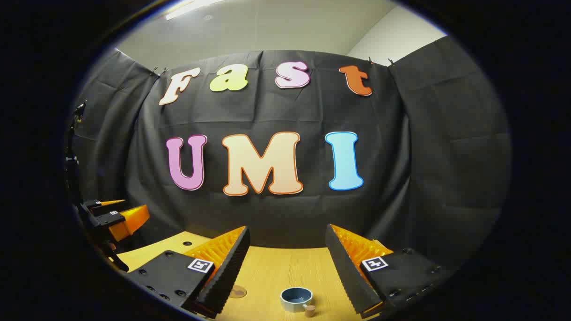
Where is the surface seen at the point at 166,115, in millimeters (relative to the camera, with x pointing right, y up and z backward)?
(-710, 303, -647)

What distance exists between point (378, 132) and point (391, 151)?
5.79 inches

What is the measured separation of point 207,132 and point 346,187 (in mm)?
744

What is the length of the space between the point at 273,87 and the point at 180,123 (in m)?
0.563

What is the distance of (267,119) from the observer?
0.699m

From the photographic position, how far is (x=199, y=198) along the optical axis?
64.6 cm

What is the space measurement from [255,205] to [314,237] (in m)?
0.343

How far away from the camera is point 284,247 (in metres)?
0.646

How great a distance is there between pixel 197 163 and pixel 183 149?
133 mm

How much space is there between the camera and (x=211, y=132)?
0.663 metres

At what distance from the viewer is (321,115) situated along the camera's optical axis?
741 millimetres

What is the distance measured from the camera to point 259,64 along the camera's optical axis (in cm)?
77.3

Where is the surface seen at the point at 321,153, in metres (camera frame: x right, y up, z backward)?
(0.172, 0.040, -0.708)

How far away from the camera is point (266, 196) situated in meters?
0.660

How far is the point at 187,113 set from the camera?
2.174 feet

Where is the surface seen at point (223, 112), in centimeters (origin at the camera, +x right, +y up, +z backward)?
(-31.8, 27.9, -68.1)

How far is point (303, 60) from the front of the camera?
0.805 meters

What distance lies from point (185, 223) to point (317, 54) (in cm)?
154.3
